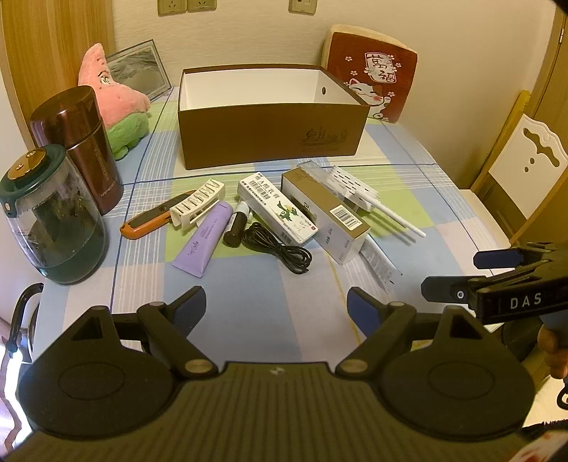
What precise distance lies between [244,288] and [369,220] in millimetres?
227

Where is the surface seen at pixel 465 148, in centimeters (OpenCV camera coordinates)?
(108.3, -44.6, 119.6)

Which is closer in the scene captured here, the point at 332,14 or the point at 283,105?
the point at 283,105

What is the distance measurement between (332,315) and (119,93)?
0.519m

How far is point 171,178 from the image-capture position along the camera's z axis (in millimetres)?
438

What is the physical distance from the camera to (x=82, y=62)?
0.360 m

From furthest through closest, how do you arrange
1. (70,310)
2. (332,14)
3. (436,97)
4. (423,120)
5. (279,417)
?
(423,120), (436,97), (332,14), (70,310), (279,417)

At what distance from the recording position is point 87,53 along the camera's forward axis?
34.5 centimetres

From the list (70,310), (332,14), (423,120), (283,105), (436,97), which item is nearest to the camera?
(70,310)

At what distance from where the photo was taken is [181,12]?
535 millimetres

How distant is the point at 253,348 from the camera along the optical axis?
269 millimetres

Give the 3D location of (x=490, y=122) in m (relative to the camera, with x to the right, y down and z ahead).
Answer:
(1.226, -0.597, 1.067)

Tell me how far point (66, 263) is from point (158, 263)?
5.06 inches

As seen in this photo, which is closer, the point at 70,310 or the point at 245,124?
the point at 70,310

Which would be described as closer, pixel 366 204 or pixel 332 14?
pixel 366 204

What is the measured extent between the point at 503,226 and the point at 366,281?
5.478ft

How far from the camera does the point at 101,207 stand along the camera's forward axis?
359 millimetres

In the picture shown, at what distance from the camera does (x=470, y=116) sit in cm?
102.2

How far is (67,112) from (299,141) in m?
0.387

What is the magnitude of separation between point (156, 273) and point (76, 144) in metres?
0.210

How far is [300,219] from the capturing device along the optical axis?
359 millimetres

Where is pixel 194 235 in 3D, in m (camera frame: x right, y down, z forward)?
(-0.110, 0.012, 0.341)

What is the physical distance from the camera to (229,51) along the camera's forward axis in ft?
2.197
